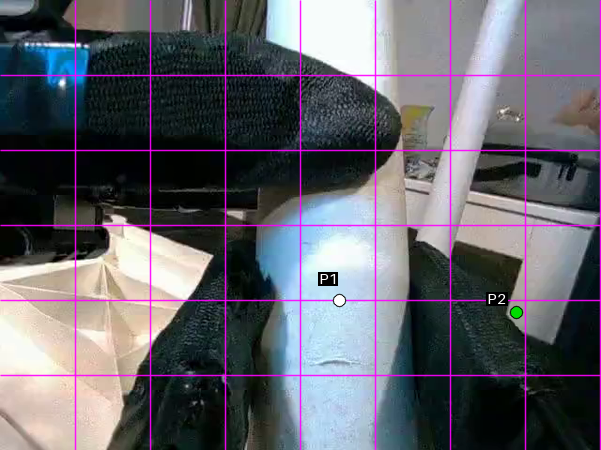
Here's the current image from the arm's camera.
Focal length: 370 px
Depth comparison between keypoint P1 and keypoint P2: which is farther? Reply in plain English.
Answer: Keypoint P2 sits farther back.
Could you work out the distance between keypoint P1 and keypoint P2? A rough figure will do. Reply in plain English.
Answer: About 60 cm apart.
